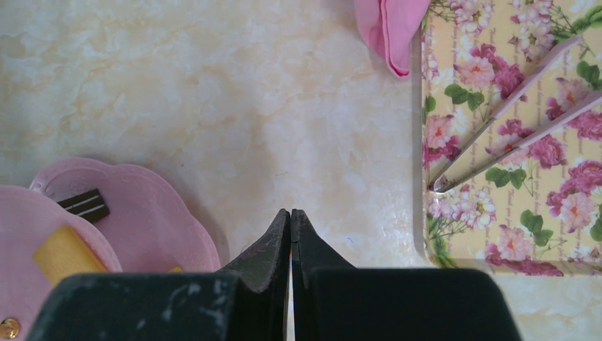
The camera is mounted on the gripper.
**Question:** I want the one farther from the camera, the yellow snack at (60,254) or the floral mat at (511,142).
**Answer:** the floral mat

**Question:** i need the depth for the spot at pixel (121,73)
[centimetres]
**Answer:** 32.6 cm

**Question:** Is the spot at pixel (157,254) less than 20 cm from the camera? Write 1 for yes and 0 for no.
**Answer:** 0

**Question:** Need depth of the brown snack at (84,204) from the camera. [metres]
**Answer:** 0.306 m

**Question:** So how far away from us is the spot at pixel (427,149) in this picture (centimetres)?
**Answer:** 29.5 cm

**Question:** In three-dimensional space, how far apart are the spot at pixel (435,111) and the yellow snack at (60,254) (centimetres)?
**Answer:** 32.9 cm

